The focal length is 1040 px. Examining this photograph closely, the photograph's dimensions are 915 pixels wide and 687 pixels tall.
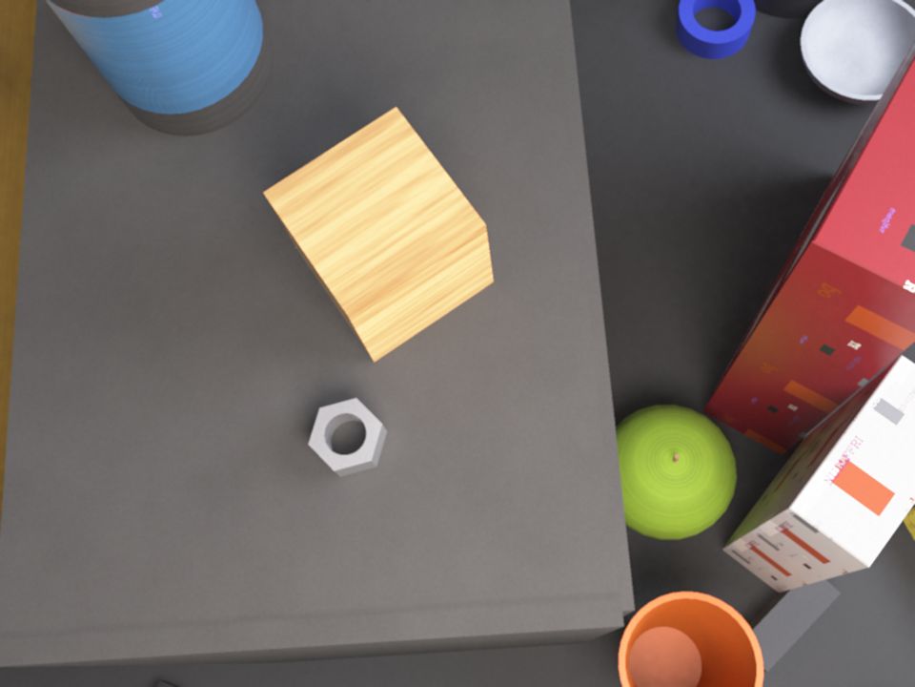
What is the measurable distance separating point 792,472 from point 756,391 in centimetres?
4.6

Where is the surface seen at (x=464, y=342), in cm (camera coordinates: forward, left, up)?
(31.8, -0.2, 0.0)

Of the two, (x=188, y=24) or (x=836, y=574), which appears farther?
(x=836, y=574)

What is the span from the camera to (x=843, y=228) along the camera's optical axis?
1.234ft

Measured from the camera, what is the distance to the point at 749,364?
51.9cm

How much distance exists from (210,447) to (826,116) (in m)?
0.521

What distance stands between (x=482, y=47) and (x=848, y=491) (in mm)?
245

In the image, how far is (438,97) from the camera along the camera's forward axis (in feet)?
1.125

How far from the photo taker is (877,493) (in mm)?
441

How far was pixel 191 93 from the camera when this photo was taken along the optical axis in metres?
0.322

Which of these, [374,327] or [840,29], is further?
[840,29]

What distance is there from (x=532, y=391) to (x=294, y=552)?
84 mm

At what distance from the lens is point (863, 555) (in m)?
0.435

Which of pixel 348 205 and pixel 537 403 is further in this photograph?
pixel 537 403

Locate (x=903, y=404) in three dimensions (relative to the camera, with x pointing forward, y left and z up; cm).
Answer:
(45.1, -19.3, -2.6)

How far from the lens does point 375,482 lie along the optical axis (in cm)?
30.7

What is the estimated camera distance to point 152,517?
0.310 m

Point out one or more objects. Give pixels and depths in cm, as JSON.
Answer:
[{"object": "bowl", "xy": [857, 46], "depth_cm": 69.4}, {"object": "block", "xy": [790, 618], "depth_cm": 56.9}]
